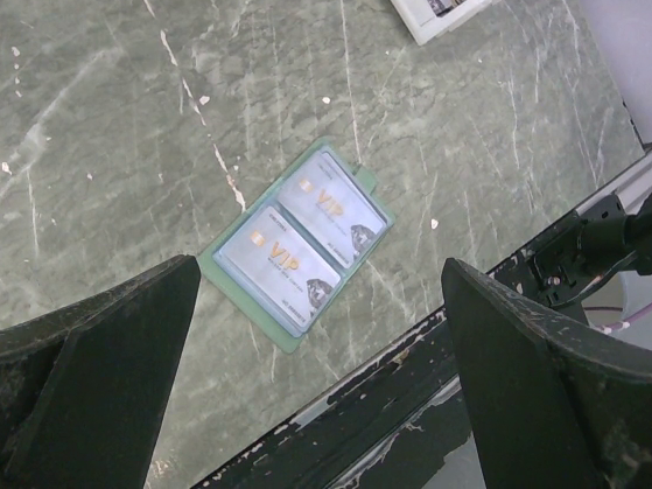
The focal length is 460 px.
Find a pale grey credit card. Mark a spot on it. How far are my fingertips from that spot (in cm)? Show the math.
Where the fingertips would meet: at (340, 269), depth ~ 14.9 cm
Pale grey credit card: at (319, 194), depth ~ 38.4 cm
Forward = object depth - fingertip depth = 38.4 - 14.9 = 23.5 cm
Right of the fingertips ~ -1.6 cm
Down from the fingertips ~ -3.4 cm
Total distance = sqrt(forward**2 + right**2 + down**2) = sqrt(23.5**2 + (-1.6)**2 + (-3.4)**2) = 23.8 cm
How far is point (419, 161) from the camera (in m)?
0.460
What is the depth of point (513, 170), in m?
0.526
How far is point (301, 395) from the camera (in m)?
0.359
